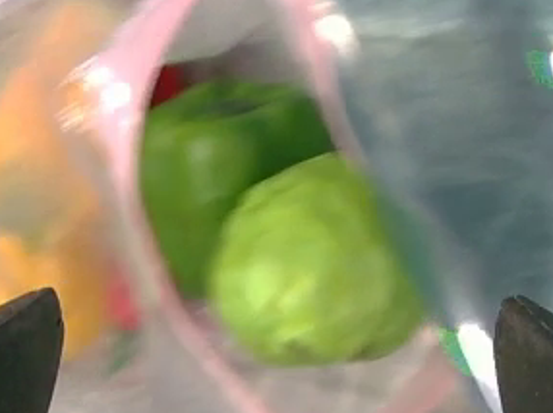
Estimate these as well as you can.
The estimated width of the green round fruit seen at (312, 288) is 6.1 centimetres.
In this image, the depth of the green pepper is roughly 27.8 centimetres.
